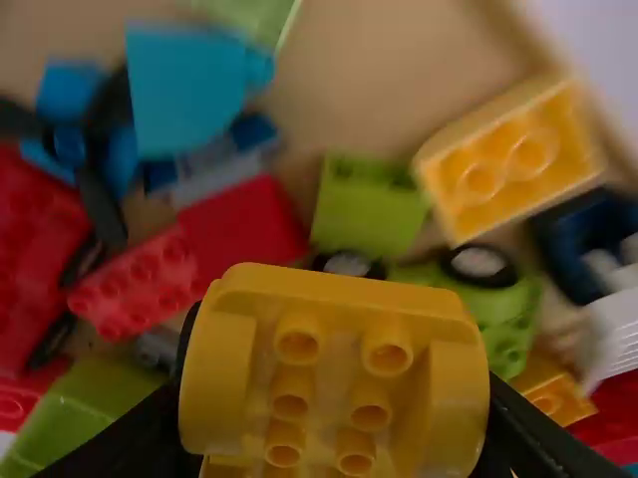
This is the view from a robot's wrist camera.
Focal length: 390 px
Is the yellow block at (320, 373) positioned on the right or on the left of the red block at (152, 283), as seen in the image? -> Right.
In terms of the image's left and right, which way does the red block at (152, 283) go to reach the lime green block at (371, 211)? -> Right.
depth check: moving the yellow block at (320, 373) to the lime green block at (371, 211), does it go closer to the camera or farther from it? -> Farther.
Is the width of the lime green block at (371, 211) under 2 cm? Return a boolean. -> False
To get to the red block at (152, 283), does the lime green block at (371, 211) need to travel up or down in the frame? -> Down.
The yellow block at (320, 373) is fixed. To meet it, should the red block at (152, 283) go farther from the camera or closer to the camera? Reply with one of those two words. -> Closer.
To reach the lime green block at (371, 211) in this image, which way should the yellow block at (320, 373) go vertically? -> Up.
